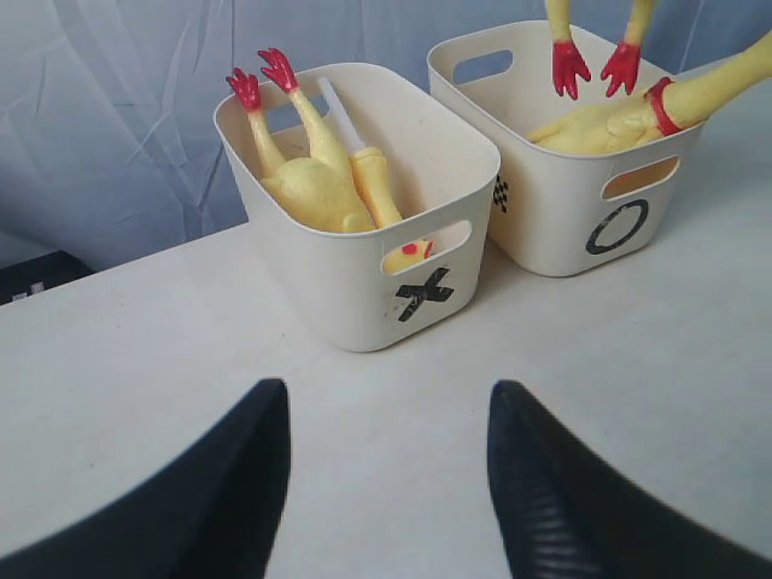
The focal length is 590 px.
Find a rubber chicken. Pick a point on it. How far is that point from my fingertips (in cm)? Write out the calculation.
Where the fingertips would meet: at (393, 421), depth ≈ 12.0 cm
Rubber chicken: at (631, 121), depth ≈ 50.9 cm
Forward = object depth − fingertip depth = 50.9 − 12.0 = 38.9 cm
Right of the fingertips ≈ 20.7 cm
Down from the fingertips ≈ -15.2 cm
Total distance = √(forward² + right² + down²) = √(38.9² + 20.7² + (-15.2)²) = 46.6 cm
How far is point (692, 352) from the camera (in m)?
0.501
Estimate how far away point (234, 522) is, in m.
0.083
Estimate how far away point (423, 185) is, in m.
0.595
